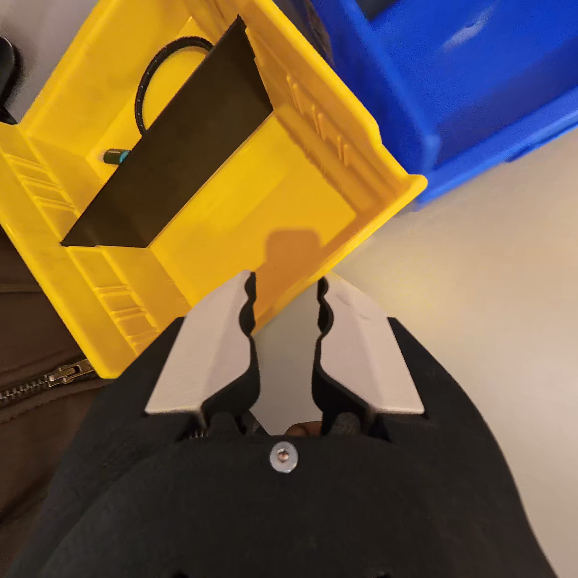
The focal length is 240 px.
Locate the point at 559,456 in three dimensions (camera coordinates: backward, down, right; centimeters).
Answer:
(-18.2, 12.6, 20.4)

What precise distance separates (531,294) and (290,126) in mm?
221

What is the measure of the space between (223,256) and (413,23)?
237 millimetres

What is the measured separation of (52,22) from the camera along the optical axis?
0.28 meters

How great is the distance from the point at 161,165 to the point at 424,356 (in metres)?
0.20

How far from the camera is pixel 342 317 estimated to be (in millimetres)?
93

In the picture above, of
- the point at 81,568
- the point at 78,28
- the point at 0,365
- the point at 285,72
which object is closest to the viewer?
the point at 81,568

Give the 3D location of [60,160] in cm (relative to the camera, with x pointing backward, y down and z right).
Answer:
(-22.6, -12.0, -21.3)

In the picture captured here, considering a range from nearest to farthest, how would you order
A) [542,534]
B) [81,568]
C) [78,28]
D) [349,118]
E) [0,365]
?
[81,568] < [349,118] < [0,365] < [542,534] < [78,28]

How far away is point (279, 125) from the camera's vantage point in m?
0.20

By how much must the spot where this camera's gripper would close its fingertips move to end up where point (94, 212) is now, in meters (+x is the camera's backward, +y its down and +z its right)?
(-0.030, -0.047, -0.139)

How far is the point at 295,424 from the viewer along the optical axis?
23.3cm

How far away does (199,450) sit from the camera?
5.1 centimetres

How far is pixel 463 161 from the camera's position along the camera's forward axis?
0.15m

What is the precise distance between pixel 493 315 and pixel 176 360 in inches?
8.80

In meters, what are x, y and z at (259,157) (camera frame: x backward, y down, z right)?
(-0.207, -0.112, -0.025)

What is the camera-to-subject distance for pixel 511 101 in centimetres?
17.5

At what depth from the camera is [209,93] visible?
15.4 centimetres

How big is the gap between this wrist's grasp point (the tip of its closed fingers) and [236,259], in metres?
0.10

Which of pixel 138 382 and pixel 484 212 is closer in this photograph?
pixel 138 382

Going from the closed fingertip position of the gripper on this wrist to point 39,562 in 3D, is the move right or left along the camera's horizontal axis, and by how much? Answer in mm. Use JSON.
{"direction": "left", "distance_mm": 40}

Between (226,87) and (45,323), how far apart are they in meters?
0.23

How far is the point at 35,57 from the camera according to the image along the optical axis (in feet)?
0.94

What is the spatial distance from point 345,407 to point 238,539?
3.8cm

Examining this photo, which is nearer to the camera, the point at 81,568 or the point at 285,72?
the point at 81,568

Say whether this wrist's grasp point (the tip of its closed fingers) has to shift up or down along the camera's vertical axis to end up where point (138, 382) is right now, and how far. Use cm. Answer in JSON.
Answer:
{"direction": "down", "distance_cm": 3.5}

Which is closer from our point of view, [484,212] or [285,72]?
[285,72]
